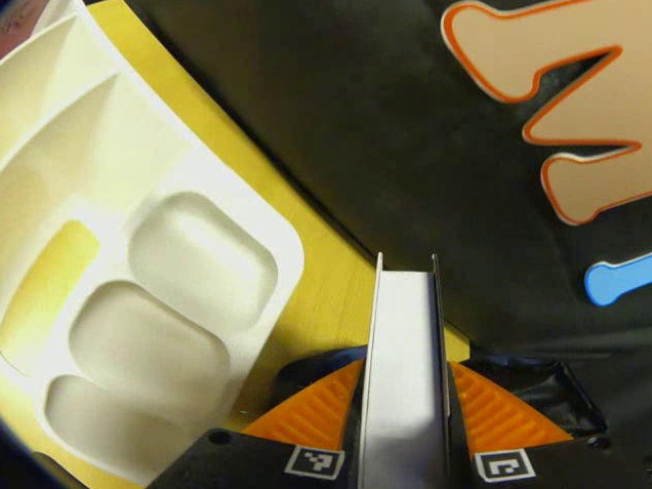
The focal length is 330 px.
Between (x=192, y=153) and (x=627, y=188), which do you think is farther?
(x=627, y=188)

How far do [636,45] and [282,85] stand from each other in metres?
0.381

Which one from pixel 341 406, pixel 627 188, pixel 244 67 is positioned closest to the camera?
pixel 341 406

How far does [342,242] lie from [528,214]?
12.41 inches

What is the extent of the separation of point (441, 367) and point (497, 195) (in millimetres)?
314

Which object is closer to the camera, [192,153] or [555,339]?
[192,153]

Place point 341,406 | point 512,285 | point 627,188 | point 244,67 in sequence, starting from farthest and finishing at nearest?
point 512,285 → point 244,67 → point 627,188 → point 341,406

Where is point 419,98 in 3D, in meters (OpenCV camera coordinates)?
(0.088, -0.169, 0.294)

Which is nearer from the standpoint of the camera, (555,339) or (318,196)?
(318,196)

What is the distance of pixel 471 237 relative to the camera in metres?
0.435

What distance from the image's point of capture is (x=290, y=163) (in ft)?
1.530

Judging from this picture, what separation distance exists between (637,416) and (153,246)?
1062mm

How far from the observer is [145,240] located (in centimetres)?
17.0

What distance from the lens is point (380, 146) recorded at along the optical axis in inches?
14.27

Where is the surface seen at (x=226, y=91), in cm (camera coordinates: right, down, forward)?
(-15.6, -23.7, 40.7)

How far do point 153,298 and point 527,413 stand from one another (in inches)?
7.61

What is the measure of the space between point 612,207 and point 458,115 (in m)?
0.252

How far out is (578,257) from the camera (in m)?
0.397

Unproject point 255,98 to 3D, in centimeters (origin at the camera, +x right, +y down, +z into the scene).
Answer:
(-10.4, -21.3, 39.3)

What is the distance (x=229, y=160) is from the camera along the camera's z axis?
0.462 meters

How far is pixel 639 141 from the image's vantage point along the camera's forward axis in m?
0.206

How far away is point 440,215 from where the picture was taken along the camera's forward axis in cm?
41.6

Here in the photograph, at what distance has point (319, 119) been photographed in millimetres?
370
